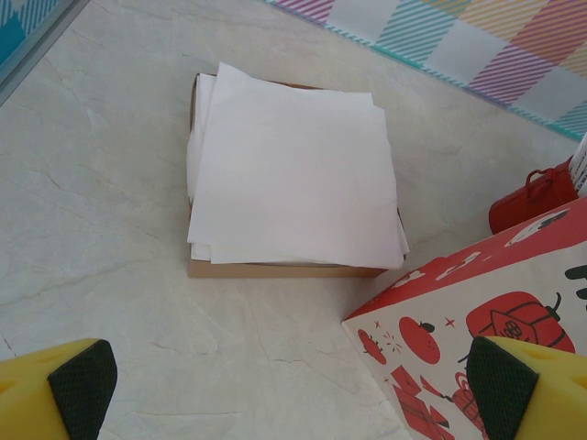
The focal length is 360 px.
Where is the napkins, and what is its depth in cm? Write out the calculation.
Position in the image: (293, 174)
Opposite edges: (187, 170), (393, 169)
Apparent size = √((393 - 187)² + (170 - 169)²) = 206 px
True size ≈ 21.3 cm
Depth = focal length · true size / apparent size = 360 · 21.3 / 206 = 37.2 cm
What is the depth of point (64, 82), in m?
0.392
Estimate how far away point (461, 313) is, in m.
0.220
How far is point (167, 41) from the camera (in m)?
0.455
